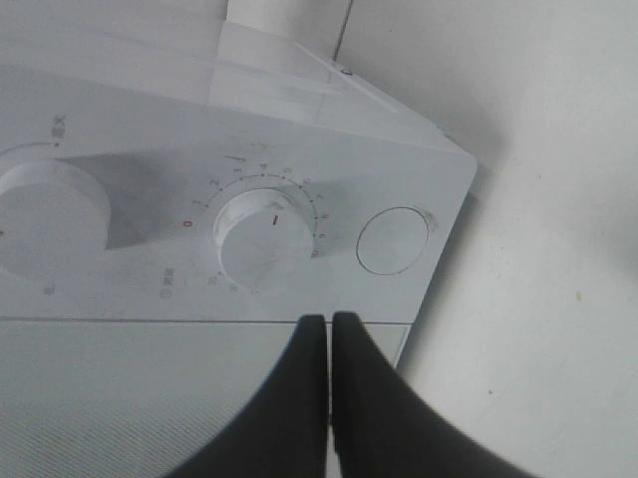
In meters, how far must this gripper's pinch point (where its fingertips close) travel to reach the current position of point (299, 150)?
0.091

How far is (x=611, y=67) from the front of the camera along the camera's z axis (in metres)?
0.191

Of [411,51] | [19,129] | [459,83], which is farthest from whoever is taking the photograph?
[411,51]

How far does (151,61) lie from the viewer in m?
0.214

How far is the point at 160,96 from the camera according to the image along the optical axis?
0.549 feet

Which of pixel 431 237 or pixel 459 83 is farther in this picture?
pixel 459 83

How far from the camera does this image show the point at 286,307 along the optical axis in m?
0.225

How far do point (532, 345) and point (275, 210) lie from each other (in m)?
0.117

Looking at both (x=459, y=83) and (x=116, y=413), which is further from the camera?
(x=459, y=83)

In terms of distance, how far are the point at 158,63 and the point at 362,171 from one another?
0.324 ft

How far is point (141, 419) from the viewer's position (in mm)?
238

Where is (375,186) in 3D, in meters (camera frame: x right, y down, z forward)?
(0.023, -0.014, 0.205)

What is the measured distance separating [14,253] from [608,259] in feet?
0.665

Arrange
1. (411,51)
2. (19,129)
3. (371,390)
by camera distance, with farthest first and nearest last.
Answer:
(411,51), (19,129), (371,390)

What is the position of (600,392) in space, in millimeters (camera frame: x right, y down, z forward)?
(96, 59, 172)

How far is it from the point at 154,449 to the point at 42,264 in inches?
5.03

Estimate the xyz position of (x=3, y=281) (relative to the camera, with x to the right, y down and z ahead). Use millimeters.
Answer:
(-117, 22, 186)

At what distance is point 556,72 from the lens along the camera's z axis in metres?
0.215

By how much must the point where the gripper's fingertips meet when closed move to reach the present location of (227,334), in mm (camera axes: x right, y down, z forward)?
(-42, 20, 105)

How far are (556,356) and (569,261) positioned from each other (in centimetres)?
3.6

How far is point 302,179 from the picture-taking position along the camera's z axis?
0.641ft

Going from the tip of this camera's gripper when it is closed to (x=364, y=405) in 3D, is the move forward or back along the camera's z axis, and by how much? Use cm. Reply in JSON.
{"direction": "back", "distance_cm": 4.0}

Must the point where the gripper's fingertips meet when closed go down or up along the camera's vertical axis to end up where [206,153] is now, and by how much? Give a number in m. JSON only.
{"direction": "up", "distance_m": 0.056}

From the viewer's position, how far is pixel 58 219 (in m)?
0.163

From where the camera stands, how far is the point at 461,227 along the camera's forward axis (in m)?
0.253

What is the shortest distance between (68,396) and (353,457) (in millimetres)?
183

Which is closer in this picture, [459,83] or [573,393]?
[573,393]
